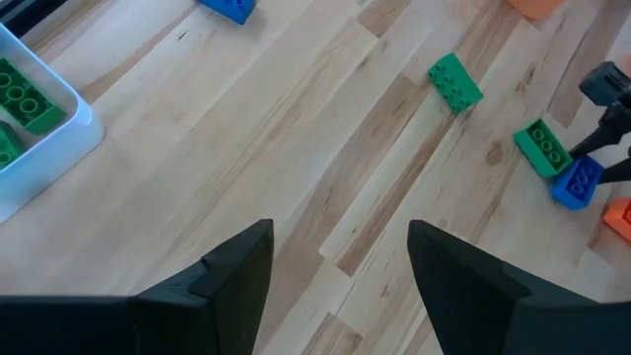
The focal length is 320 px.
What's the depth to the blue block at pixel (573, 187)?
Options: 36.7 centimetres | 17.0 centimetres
36.7 centimetres
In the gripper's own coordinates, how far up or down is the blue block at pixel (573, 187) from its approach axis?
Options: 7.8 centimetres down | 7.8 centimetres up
7.8 centimetres down
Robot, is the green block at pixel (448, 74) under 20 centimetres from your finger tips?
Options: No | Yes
No
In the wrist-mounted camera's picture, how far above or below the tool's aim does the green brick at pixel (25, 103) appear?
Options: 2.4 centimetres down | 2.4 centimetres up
2.4 centimetres up
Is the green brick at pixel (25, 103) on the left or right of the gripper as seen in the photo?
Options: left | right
left
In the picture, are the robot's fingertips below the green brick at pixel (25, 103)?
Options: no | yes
yes
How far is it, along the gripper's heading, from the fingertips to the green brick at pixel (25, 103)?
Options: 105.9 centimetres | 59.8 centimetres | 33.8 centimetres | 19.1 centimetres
19.1 centimetres
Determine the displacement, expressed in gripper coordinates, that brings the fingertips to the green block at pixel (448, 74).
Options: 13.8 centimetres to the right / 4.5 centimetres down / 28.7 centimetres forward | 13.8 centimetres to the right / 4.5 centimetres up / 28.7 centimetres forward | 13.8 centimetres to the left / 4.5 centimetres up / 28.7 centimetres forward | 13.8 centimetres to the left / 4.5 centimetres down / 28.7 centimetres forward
13.8 centimetres to the right / 4.5 centimetres up / 28.7 centimetres forward
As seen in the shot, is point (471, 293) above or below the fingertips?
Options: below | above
below
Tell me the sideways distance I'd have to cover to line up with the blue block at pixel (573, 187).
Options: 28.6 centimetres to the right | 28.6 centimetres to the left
28.6 centimetres to the right
